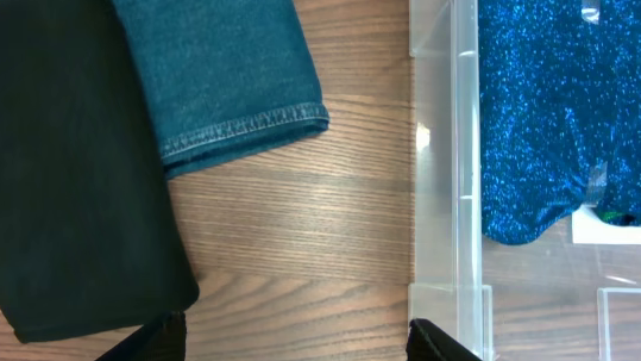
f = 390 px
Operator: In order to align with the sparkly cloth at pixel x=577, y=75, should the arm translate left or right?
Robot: My answer: right.
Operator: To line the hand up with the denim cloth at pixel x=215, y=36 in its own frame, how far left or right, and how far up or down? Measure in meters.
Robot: Go 0.059 m to the left and 0.053 m up.
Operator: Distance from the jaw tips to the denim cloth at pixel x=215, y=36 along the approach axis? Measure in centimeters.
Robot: Estimated 23.6 cm.
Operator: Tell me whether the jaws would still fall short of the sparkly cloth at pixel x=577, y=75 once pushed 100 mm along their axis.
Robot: yes
